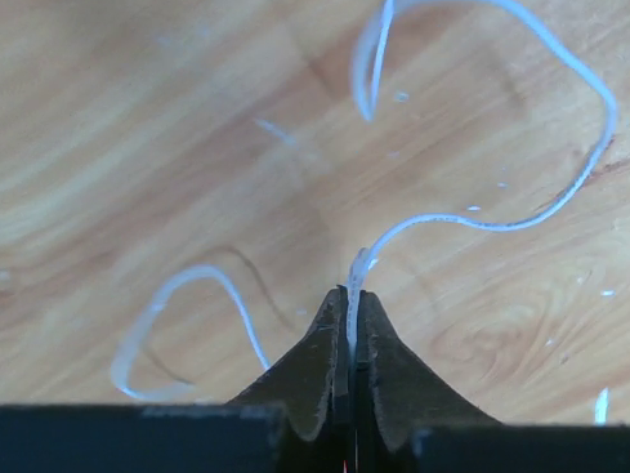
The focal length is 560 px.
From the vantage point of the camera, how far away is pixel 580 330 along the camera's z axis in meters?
0.18

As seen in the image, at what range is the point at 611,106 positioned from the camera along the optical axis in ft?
0.49

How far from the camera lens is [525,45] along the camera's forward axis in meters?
0.15

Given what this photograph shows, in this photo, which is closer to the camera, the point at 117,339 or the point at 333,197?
the point at 333,197

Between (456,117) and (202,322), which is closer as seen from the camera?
(456,117)

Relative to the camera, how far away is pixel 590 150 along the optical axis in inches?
6.11

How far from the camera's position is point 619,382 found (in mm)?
186

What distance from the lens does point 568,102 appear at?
0.15m

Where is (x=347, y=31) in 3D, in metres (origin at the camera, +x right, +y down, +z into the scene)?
(0.009, -0.055, 0.149)

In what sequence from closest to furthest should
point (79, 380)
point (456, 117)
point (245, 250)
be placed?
1. point (456, 117)
2. point (245, 250)
3. point (79, 380)

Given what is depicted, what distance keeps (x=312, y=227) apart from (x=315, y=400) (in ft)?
0.32

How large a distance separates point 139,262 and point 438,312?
0.322 ft

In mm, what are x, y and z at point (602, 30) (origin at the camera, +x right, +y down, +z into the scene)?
(77, -55, 142)

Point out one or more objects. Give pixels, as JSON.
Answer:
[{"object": "thin white cable", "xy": [563, 59]}]

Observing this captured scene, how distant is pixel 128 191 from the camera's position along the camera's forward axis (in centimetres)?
17.3

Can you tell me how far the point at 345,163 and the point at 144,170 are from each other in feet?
0.20

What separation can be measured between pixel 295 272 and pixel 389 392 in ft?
0.33

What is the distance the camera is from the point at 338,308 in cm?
12.7
